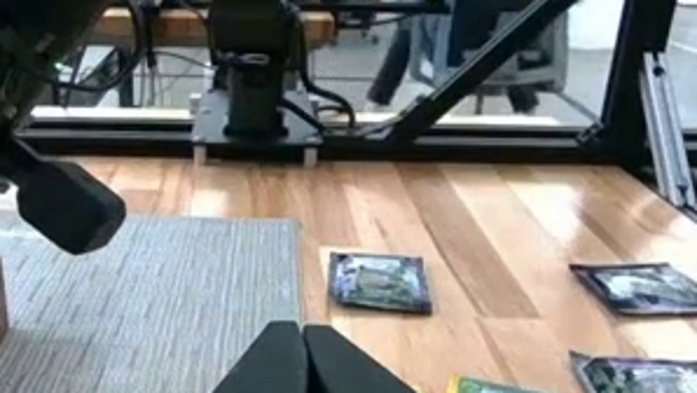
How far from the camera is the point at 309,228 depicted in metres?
0.599

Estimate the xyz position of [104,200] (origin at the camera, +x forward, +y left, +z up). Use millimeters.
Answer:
(332, 111, -2)

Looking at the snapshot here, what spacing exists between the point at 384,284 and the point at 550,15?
0.355 metres

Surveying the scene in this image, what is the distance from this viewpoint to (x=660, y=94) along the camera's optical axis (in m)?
0.749

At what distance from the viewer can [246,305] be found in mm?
475

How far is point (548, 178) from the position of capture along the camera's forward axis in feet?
2.445

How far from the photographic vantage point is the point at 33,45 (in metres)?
0.322

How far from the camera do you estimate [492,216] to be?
0.646 meters

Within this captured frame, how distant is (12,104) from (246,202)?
33.1 cm

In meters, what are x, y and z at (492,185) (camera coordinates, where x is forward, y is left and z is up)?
(0.721, -0.129, 0.009)

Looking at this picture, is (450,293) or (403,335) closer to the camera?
(403,335)

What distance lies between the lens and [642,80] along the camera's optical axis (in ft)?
2.508

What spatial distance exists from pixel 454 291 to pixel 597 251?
0.142 metres

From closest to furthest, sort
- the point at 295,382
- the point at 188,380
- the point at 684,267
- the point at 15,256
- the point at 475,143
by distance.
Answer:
the point at 295,382 → the point at 188,380 → the point at 15,256 → the point at 684,267 → the point at 475,143

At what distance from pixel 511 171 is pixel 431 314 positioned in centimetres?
31.2

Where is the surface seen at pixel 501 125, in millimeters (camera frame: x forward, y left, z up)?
(833, -158, 74)

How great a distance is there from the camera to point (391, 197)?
672 millimetres

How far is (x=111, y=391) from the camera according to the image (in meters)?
0.376

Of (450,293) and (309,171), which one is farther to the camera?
(309,171)

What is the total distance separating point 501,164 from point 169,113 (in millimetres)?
348

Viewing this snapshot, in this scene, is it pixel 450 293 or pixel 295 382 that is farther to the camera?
pixel 450 293

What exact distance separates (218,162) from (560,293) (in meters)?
0.351

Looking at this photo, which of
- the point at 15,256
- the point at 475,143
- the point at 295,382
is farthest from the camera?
the point at 475,143
